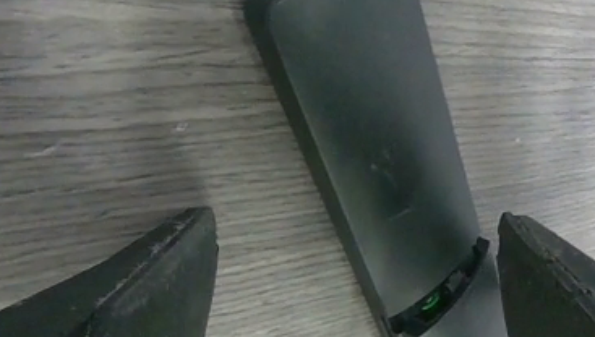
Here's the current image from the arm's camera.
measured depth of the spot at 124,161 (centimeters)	14
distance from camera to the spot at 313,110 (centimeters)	15
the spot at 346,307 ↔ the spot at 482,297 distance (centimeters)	4
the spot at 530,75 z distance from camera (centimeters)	20
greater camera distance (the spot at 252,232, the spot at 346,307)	spot at 346,307
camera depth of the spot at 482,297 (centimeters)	20
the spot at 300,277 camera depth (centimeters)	18
